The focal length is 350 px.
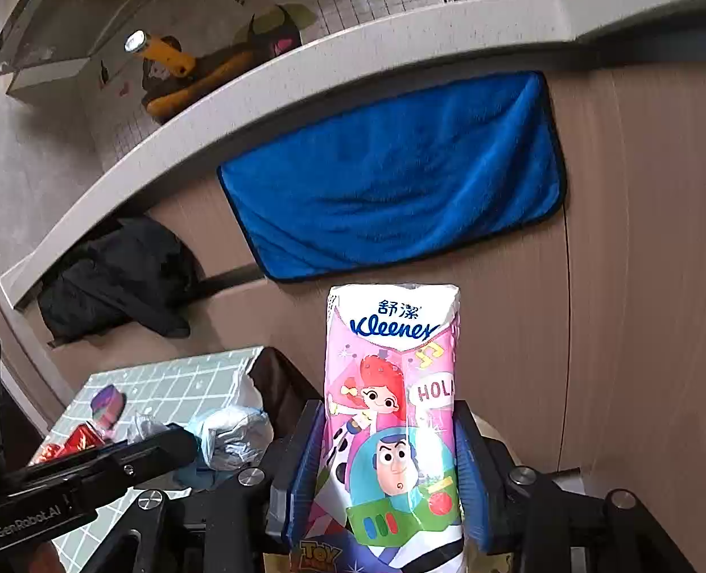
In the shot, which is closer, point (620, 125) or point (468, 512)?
point (468, 512)

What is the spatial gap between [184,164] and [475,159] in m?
0.335

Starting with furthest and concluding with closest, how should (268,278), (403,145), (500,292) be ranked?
(268,278), (500,292), (403,145)

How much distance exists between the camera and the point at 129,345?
60.0 centimetres

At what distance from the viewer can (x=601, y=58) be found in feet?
0.660

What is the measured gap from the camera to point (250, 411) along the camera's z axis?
0.547 feet

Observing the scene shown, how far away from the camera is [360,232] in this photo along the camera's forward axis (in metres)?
0.375

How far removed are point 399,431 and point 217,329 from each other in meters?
0.474

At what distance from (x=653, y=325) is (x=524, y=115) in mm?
230

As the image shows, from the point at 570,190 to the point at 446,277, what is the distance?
17.3 cm

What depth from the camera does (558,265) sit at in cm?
34.6

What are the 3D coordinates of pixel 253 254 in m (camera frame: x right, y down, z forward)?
(-0.123, -0.041, 0.419)

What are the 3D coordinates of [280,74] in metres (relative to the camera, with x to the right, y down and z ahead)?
(-0.076, -0.211, 0.296)

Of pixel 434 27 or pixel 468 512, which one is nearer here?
pixel 468 512

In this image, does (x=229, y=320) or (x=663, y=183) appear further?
(x=229, y=320)

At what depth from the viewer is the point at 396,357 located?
107 millimetres

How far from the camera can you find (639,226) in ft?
0.759

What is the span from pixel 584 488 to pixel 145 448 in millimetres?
709

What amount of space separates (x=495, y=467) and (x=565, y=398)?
0.470 meters

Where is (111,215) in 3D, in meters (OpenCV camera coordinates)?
(-0.377, -0.118, 0.442)

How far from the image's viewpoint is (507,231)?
34.0 cm

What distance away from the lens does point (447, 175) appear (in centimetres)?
32.7

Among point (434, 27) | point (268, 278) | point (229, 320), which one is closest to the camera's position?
point (434, 27)
